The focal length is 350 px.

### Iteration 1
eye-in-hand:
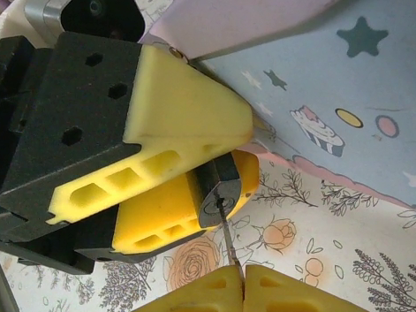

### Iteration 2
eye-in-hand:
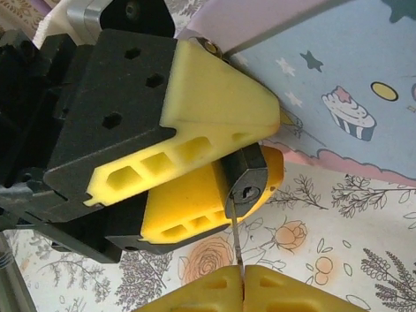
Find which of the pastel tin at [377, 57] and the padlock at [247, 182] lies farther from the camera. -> The padlock
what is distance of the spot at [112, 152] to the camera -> 3.8 inches
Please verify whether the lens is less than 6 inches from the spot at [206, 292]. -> Yes
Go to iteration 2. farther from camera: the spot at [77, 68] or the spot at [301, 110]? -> The spot at [77, 68]
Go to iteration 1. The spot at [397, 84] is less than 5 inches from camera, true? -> Yes
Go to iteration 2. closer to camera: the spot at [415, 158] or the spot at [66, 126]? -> The spot at [415, 158]
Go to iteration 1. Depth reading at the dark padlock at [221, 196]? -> 4.6 inches
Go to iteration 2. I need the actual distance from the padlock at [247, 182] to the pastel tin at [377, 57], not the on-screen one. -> 2.5 inches
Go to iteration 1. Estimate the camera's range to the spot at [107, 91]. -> 3.8 inches
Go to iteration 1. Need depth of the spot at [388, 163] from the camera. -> 2.9 inches
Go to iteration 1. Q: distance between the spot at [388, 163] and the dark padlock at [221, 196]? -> 2.2 inches
